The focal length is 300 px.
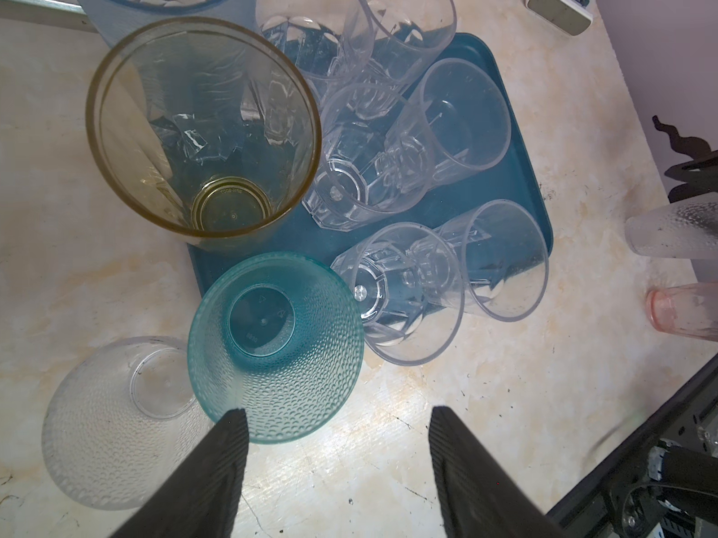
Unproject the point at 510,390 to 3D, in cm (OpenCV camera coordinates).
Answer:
(15.8, 12.0, 33.8)

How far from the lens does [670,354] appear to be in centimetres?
46.0

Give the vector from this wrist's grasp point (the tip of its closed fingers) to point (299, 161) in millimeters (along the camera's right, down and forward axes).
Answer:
(-20, -94, 38)

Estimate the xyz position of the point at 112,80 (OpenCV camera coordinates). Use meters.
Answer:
(-0.088, -0.062, 0.098)

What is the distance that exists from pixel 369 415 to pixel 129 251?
9.04 inches

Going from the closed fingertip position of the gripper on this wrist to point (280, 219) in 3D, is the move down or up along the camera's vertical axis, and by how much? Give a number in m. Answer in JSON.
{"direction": "up", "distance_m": 0.065}

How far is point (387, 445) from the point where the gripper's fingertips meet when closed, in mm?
205

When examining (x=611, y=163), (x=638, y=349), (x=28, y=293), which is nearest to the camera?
(x=28, y=293)

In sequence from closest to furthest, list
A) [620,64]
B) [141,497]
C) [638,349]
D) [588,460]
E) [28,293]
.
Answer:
[141,497] → [28,293] → [588,460] → [638,349] → [620,64]

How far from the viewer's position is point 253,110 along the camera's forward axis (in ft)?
0.490

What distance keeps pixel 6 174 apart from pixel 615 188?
26.36 inches

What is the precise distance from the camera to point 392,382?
0.930 ft

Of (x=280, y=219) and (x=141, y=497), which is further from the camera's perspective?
(x=141, y=497)

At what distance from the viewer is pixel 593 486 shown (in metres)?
0.364

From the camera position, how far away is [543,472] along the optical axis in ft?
1.123

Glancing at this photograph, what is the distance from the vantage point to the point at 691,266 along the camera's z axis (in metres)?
0.515

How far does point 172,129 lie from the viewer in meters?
0.139

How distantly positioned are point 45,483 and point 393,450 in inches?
9.75

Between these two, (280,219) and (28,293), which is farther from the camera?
(28,293)

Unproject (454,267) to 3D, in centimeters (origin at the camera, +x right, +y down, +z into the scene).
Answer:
(6.3, -0.1, 20.9)

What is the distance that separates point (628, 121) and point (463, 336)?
1.500 feet

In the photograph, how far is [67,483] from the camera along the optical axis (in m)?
0.127

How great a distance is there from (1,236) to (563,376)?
0.525 meters

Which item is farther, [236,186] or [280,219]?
[236,186]

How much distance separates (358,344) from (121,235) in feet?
0.628

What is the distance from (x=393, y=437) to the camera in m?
0.277

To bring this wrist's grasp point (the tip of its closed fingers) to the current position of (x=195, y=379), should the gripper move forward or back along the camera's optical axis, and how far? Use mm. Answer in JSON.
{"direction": "forward", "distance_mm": 23}
